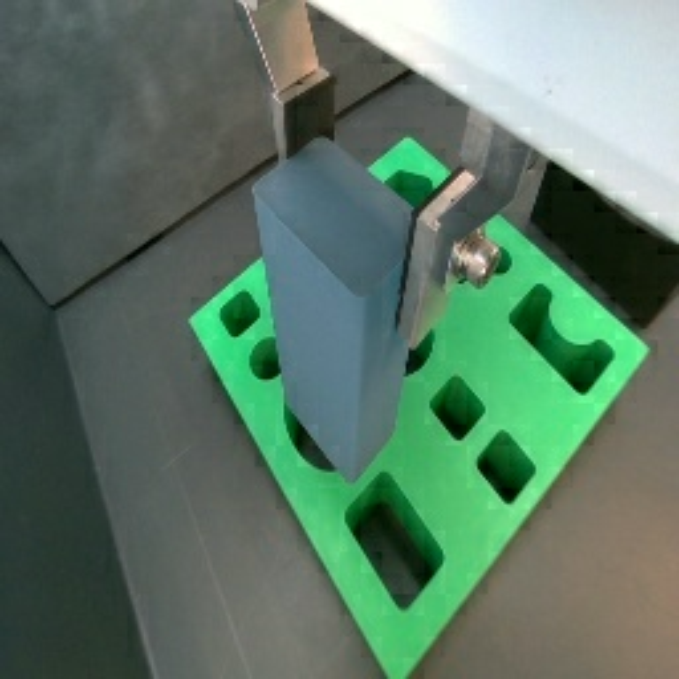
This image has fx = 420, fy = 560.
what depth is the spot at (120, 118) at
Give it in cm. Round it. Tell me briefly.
About 39 cm.
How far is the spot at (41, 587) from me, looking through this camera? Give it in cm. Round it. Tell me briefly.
23 cm from the camera.
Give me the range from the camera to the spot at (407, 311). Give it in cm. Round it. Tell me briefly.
Approximately 13 cm.
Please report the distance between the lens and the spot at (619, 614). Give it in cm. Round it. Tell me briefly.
I'd say 25 cm.
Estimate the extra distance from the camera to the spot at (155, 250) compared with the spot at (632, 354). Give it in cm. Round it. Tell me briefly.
The gap is 14 cm.
